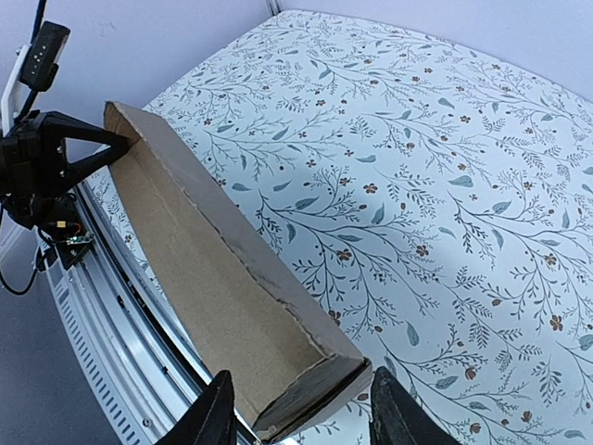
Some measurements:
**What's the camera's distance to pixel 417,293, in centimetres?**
30.9cm

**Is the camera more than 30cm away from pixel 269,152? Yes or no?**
yes

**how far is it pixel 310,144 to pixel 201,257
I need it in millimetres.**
325mm

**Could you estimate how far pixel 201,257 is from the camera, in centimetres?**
16.5cm

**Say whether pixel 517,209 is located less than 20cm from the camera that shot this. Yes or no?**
no

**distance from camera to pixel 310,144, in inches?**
17.8in

